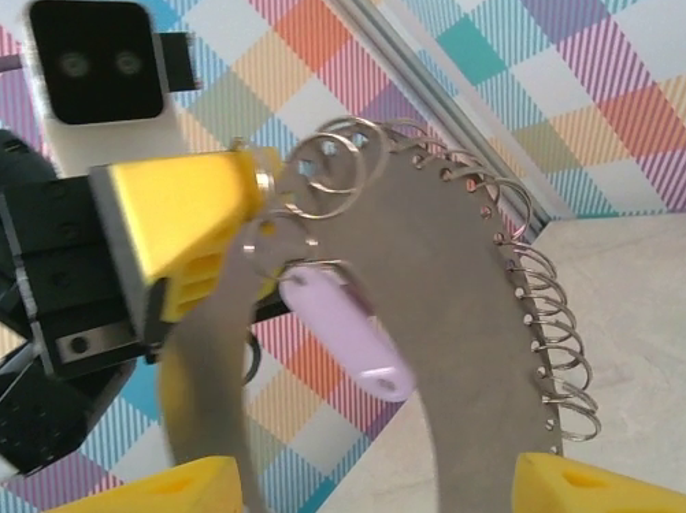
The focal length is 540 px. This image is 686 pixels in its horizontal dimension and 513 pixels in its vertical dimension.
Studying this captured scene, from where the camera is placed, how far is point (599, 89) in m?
0.62

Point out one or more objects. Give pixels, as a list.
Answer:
- keyring [468,346]

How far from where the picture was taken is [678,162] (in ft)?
2.01

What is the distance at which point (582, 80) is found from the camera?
62.9cm

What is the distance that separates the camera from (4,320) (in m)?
0.27

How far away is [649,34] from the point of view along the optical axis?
0.52 metres

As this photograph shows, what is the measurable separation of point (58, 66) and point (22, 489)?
0.71 metres

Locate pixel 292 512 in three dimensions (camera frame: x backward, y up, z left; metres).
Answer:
(-0.812, -0.394, 0.078)

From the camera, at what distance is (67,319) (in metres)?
0.19

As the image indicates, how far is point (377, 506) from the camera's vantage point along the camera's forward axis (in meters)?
0.66

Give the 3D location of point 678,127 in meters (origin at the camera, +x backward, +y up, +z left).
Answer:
(-0.581, 0.142, -0.371)

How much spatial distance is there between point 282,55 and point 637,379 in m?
0.63

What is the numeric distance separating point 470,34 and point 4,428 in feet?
2.19

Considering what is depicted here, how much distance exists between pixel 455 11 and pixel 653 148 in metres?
0.30

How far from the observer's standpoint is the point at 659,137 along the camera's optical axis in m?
0.61

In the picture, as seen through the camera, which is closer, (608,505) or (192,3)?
(608,505)

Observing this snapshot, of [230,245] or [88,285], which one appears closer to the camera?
[230,245]

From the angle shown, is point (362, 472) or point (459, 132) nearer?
point (362, 472)
